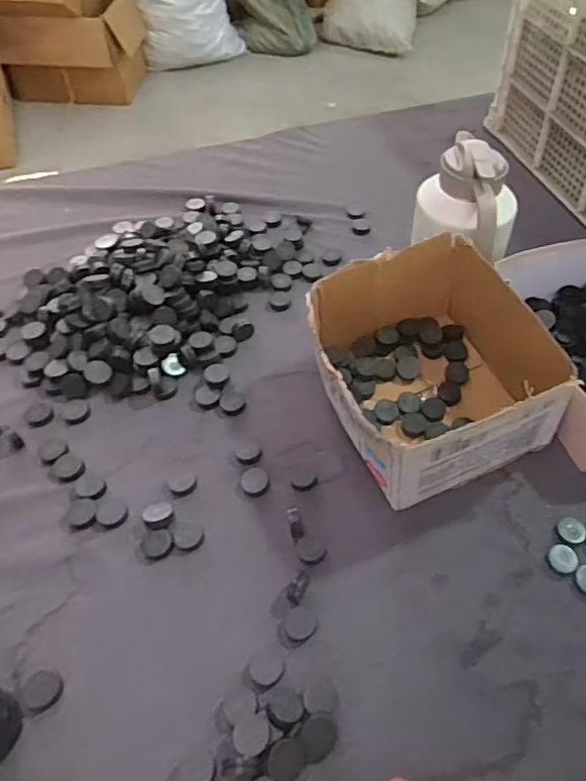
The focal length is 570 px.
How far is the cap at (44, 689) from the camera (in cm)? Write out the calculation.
Edge pixels: (41, 669), (40, 713)
Actual size ~ 4.3 cm
Size in pixels = sqrt((41 - 40)**2 + (713 - 669)**2) = 44 px
Distance = focal length * actual size / size in pixels = 570 * 4.3 / 44 = 55.7 cm
